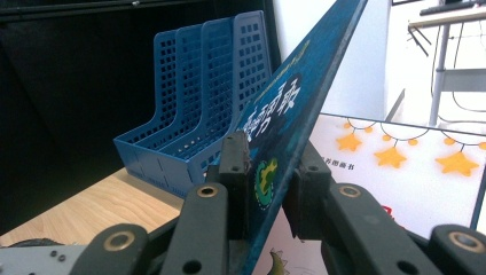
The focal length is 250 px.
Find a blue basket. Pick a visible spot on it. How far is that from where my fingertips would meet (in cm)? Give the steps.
Where the fingertips would meet: at (262, 151), depth ≈ 11.2 cm
Blue basket: at (211, 64), depth ≈ 50.2 cm
Forward = object depth - fingertip depth = 50.2 - 11.2 = 39.0 cm
Right of the fingertips ≈ -7.1 cm
Down from the fingertips ≈ -15.3 cm
Straight-line distance = √(forward² + right² + down²) = √(39.0² + (-7.1)² + (-15.3)²) = 42.5 cm
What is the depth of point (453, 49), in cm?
145.7
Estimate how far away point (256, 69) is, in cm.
47.6
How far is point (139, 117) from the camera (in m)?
1.30
